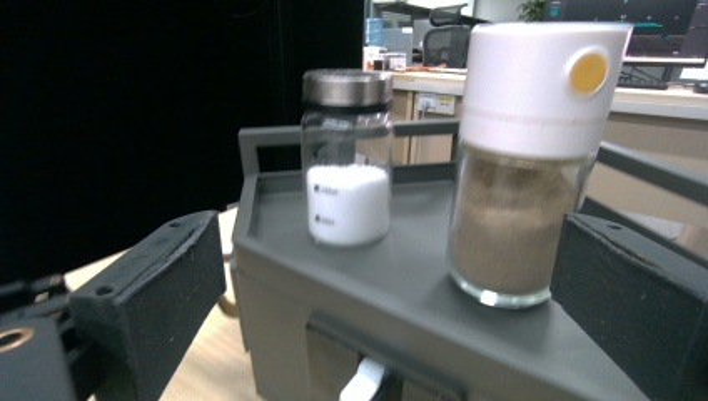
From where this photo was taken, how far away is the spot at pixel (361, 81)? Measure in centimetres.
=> 20.6
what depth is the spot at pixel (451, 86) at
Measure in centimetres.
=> 148.3
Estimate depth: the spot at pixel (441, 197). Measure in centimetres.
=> 31.7
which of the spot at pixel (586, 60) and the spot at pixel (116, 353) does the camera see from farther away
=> spot at pixel (586, 60)
